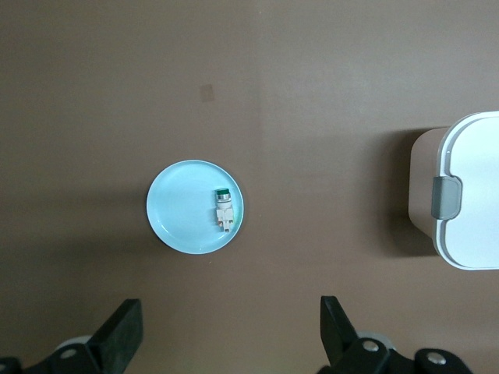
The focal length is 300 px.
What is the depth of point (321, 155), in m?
0.58
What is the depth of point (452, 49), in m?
0.54
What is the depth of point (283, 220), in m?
0.60
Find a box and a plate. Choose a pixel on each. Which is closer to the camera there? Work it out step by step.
Box: pixel (468, 202), depth ≈ 43.8 cm
Plate: pixel (176, 215), depth ≈ 58.7 cm
Compare the depths: 43.8 < 58.7
Closer: box
